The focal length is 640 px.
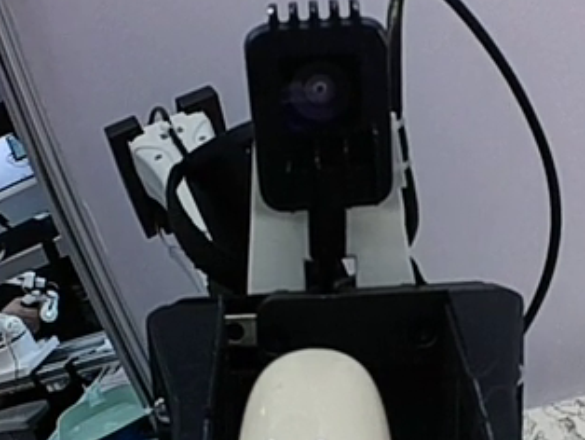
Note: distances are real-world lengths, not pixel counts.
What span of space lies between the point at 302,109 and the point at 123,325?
645 millimetres

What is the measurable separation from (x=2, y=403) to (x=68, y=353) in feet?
0.712

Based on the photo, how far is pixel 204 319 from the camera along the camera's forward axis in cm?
16.0

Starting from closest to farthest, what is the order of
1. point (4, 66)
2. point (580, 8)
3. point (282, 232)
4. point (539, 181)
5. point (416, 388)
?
point (416, 388) → point (282, 232) → point (580, 8) → point (539, 181) → point (4, 66)

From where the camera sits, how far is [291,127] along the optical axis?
0.559 feet

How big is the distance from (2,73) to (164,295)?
0.323 meters

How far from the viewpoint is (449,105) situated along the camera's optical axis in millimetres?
624

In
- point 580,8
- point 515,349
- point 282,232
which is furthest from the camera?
point 580,8

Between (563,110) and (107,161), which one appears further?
(107,161)

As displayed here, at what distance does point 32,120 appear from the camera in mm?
687

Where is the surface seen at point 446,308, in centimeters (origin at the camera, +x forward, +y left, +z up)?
(16.5, -4.1, -2.3)

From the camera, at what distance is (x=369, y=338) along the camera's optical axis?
0.171 meters

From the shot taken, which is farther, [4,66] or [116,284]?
[116,284]

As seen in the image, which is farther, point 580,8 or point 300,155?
point 580,8

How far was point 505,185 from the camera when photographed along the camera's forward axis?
63.8 centimetres

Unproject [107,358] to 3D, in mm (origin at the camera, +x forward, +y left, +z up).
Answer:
(1213, 368, -269)

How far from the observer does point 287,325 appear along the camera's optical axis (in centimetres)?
17.1

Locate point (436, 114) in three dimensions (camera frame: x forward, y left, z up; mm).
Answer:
(629, -144, 107)

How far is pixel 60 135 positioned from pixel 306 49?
60.6 centimetres

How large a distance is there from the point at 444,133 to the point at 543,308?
224 mm

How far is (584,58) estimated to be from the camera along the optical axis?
1.928ft

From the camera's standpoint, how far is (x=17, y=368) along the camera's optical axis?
1227 millimetres

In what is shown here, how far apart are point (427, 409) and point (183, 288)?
0.585 metres
